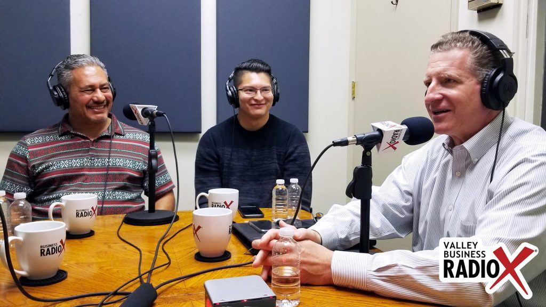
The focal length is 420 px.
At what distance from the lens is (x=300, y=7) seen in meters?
3.00

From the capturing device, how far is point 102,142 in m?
2.08

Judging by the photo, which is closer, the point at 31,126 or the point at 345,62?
the point at 31,126

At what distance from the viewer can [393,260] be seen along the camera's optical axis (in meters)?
0.89

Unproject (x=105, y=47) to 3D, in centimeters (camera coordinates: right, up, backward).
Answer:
(-105, 67, -263)

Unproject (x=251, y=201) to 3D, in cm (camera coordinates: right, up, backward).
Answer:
(-11, -24, -204)

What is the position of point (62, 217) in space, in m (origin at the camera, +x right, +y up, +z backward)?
(-0.64, -0.19, -1.28)

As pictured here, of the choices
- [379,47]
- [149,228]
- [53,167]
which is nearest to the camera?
[149,228]

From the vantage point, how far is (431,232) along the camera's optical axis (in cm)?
124

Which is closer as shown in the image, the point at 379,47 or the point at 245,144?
the point at 245,144

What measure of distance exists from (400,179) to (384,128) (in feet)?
1.62

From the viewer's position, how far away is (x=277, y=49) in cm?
298

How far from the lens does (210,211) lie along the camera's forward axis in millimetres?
1115

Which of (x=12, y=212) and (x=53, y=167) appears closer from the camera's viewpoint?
(x=12, y=212)

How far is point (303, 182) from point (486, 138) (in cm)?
111

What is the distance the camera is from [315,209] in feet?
10.5

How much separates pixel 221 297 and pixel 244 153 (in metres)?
1.55

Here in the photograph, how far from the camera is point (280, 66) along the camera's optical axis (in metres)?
3.00

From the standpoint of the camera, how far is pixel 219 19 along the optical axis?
2.83 m

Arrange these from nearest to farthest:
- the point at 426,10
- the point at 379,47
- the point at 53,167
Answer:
the point at 53,167 < the point at 426,10 < the point at 379,47

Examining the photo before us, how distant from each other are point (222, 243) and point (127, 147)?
48.4 inches

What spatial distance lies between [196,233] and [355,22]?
2.52 meters

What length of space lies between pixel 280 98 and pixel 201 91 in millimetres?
557
